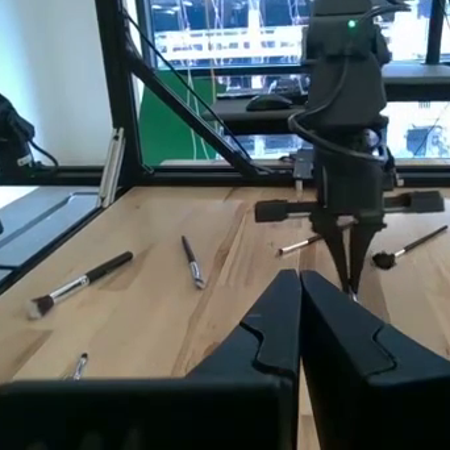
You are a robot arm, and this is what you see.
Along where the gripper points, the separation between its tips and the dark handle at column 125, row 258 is three hundred sixty-two millimetres.
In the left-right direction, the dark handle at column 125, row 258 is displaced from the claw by one hundred seventy-six millimetres left.
